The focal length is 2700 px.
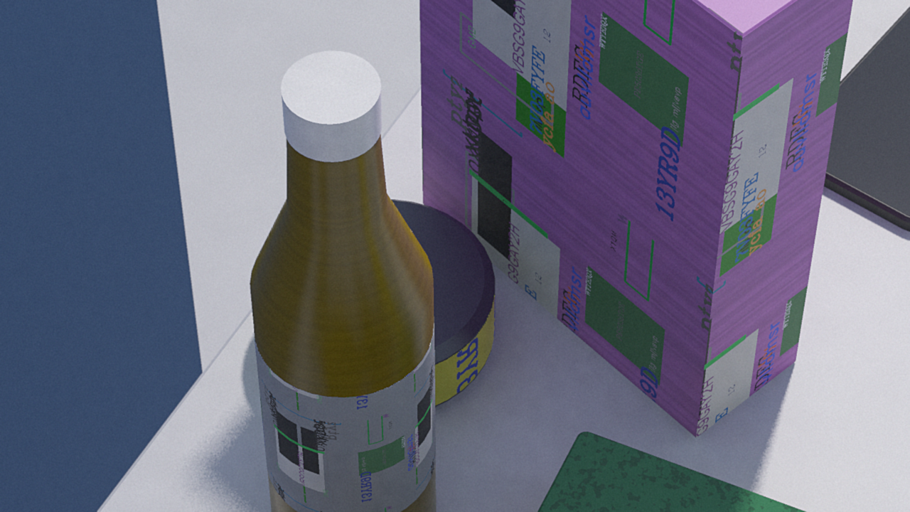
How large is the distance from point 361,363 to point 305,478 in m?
0.07

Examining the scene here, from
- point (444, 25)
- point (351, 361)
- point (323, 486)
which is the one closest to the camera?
point (351, 361)

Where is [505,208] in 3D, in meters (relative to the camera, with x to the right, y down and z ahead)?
(0.019, -0.018, 1.030)

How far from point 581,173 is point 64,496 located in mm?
821

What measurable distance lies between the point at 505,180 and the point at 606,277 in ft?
0.18

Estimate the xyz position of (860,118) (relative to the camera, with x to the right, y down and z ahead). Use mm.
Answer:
(166, -56, 1102)

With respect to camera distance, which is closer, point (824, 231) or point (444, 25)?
point (444, 25)

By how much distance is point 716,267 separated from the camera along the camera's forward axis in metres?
0.93

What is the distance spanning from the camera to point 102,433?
5.672 feet

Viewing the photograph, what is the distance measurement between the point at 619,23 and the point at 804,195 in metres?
0.10

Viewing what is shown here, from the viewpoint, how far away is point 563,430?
1013mm

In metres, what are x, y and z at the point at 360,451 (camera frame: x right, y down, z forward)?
(-0.032, 0.065, 0.904)

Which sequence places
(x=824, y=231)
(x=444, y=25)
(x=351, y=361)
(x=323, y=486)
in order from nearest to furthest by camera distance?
(x=351, y=361), (x=323, y=486), (x=444, y=25), (x=824, y=231)

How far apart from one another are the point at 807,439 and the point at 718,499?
0.247 feet

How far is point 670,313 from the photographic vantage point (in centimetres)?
97.4

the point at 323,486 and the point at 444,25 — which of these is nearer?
the point at 323,486

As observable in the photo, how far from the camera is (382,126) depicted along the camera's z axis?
2073mm

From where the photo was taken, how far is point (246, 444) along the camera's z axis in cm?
100.9

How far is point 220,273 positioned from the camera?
6.500 ft

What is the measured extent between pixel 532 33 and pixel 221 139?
1.14 metres

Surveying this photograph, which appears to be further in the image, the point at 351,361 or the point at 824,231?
the point at 824,231

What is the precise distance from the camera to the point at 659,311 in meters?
0.98

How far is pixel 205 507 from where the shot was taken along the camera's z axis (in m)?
0.99
